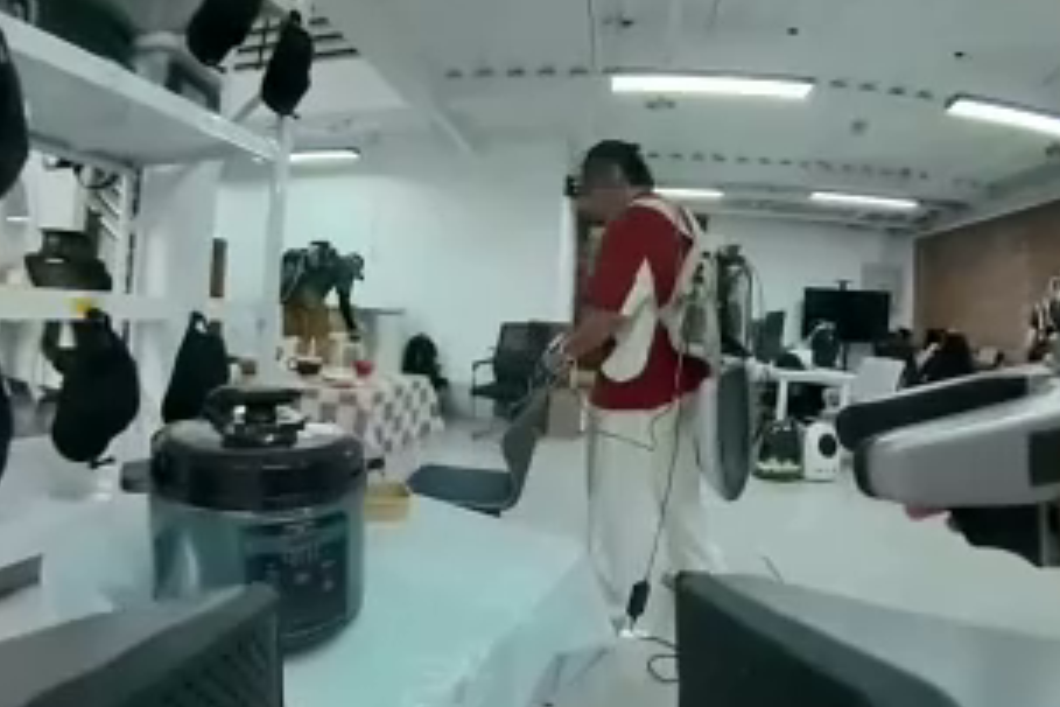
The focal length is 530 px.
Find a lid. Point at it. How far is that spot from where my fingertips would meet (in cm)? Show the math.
Where the fingertips would meet: at (519, 569), depth: about 11.0 cm
Lid: at (253, 453), depth: about 51.4 cm
Forward = object depth - fingertip depth = 51.4 - 11.0 = 40.4 cm
Right of the fingertips: about -24.5 cm
Down from the fingertips: about 7.8 cm
Distance = sqrt(forward^2 + right^2 + down^2) = sqrt(40.4^2 + (-24.5)^2 + 7.8^2) = 47.9 cm
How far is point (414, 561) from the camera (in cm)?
76.7
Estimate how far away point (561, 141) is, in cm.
490.9
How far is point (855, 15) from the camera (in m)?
2.44
